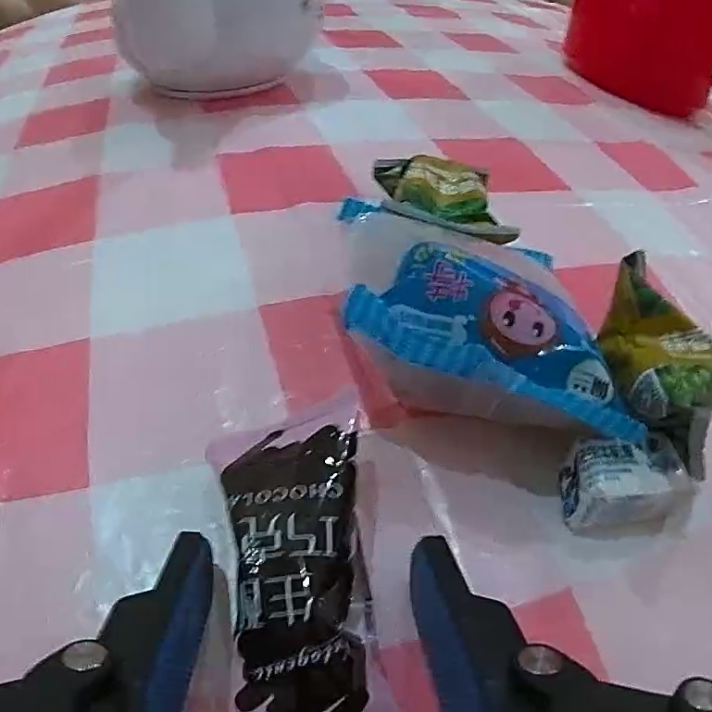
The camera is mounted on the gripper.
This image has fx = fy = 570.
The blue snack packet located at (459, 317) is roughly 37mm across.
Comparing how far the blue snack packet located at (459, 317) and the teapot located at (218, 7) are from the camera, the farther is the teapot.
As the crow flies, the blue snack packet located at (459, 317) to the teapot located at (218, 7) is 225mm.
